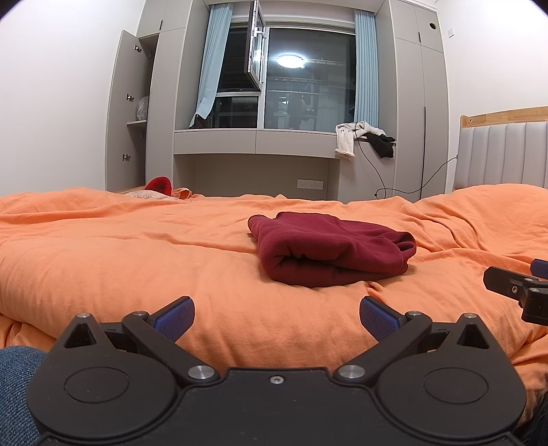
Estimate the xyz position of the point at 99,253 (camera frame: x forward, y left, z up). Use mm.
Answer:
(271, 234, -18)

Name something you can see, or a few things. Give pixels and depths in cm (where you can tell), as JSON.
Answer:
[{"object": "padded headboard", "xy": [503, 154]}, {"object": "orange duvet", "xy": [120, 261], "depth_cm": 25.8}, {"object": "window", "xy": [308, 78]}]

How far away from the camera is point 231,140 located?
189.8cm

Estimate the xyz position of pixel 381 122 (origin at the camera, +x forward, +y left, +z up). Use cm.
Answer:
(215.1, -95.3, 112.1)

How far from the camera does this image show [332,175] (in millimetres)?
2252

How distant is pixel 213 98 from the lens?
2097 millimetres

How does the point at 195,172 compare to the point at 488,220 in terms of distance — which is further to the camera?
the point at 195,172

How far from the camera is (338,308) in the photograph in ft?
0.765

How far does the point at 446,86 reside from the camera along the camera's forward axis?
66.97 inches

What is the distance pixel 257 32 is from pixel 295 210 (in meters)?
2.139

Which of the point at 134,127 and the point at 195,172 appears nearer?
the point at 134,127

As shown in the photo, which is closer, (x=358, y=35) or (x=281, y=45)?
(x=358, y=35)

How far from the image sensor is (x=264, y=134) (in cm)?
188.1

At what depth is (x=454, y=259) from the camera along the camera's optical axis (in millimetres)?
408

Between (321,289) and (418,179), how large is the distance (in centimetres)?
207.0

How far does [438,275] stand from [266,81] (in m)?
2.860

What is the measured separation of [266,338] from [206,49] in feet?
9.326

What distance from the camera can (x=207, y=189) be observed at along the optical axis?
2.489m
